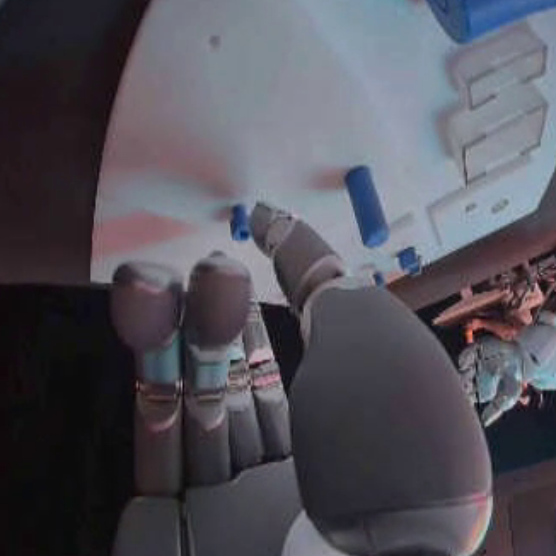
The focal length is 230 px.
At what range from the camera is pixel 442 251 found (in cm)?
27.7

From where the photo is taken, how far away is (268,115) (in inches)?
3.94

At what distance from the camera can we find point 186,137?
9.8 centimetres

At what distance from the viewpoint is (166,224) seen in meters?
0.141

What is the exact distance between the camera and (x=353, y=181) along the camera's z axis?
0.127 m

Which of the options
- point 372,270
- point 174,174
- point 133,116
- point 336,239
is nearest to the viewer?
point 133,116

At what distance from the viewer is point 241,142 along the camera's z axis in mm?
109

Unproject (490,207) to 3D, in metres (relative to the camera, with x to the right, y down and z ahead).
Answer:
(0.223, -0.072, 0.182)

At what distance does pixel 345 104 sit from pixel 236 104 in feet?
0.166

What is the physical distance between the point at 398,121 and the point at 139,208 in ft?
0.494

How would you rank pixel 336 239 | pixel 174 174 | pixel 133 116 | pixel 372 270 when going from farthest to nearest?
pixel 372 270 > pixel 336 239 > pixel 174 174 > pixel 133 116

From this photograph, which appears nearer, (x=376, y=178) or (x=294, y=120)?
(x=294, y=120)

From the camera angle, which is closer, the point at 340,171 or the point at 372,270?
the point at 340,171

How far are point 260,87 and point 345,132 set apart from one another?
0.164 feet

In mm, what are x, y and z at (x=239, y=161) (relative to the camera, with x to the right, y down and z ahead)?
(-20, -49, 118)

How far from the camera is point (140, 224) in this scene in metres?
0.134

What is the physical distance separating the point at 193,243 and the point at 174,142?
74 mm

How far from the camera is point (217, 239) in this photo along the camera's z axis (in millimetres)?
168

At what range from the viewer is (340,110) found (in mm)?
103

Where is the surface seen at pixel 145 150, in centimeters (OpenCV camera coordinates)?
(-6.2, -4.9, 9.6)

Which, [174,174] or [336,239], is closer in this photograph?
[174,174]

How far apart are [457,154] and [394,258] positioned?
158mm

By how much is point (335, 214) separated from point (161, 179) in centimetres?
12.0
